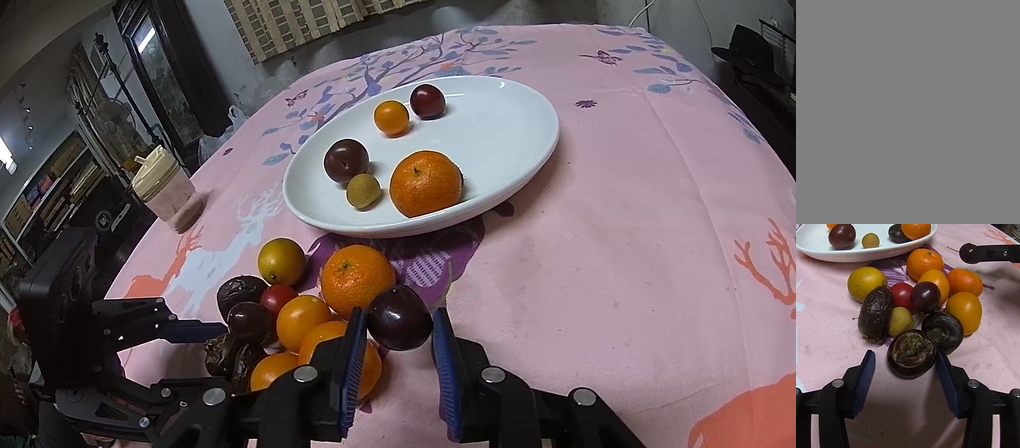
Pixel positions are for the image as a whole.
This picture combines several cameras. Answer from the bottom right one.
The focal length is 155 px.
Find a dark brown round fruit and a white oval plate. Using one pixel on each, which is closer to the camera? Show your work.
Dark brown round fruit: pixel (912, 353), depth ~ 10.7 cm
White oval plate: pixel (867, 255), depth ~ 16.7 cm
Compare the depths: 10.7 < 16.7
Answer: dark brown round fruit
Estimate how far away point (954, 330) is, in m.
0.121
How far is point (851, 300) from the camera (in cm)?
16.2
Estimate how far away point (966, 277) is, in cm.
15.2
